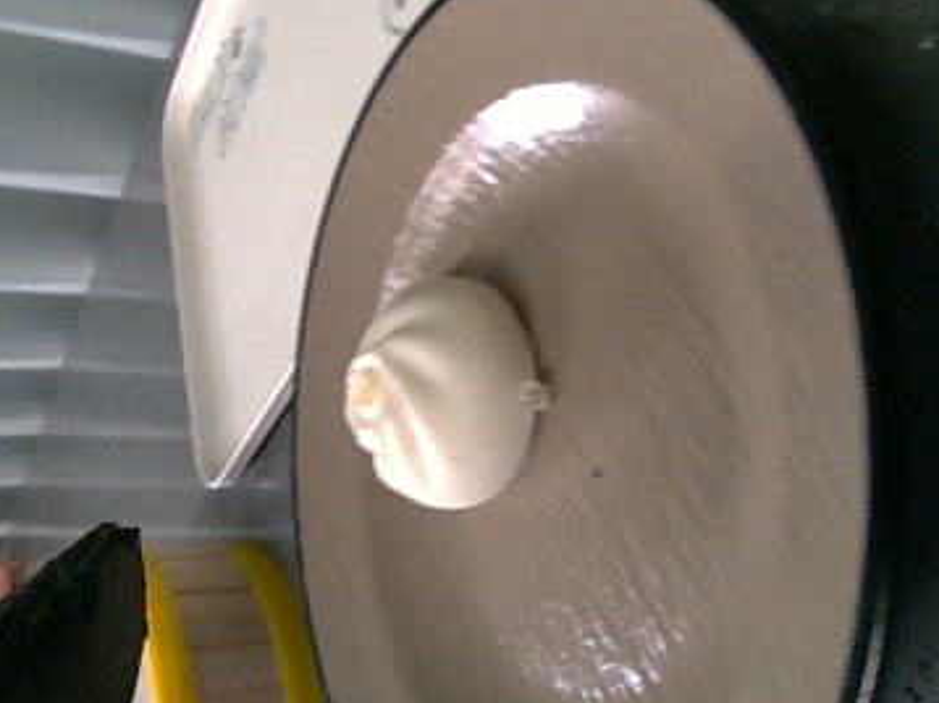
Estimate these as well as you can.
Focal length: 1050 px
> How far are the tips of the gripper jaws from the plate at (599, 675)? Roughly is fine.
About 15 centimeters.
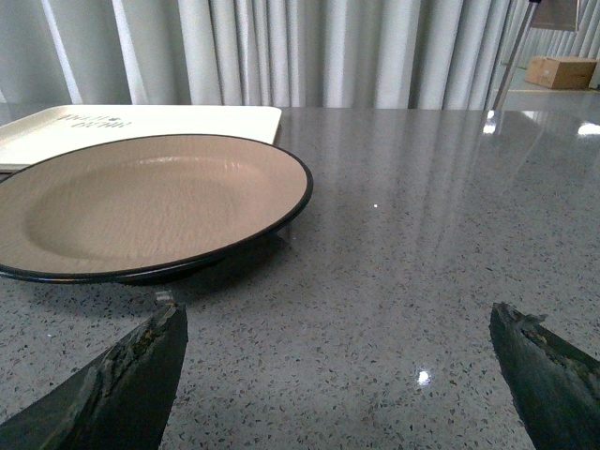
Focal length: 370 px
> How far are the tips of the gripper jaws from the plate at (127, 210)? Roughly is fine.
About 24 centimeters.
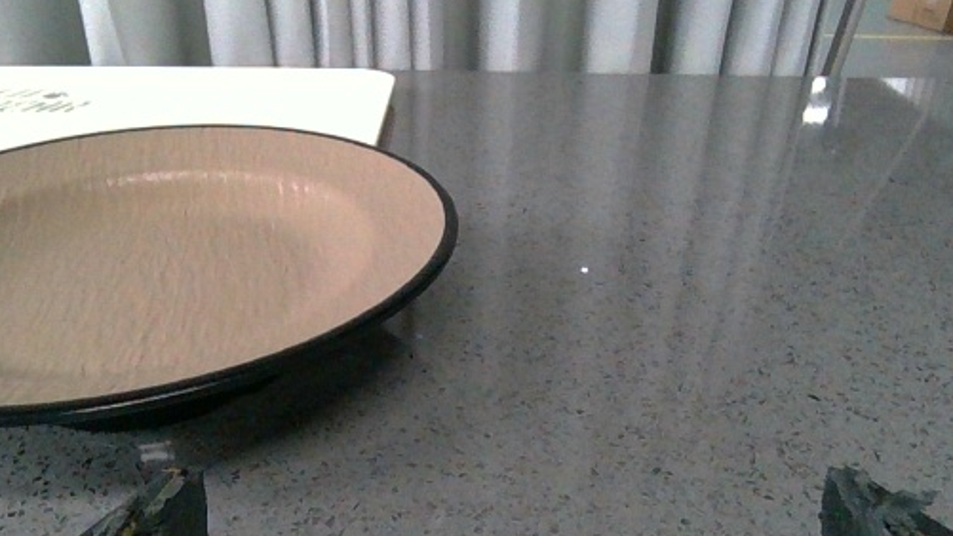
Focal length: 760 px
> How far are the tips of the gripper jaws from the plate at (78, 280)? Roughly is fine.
About 24 centimeters.
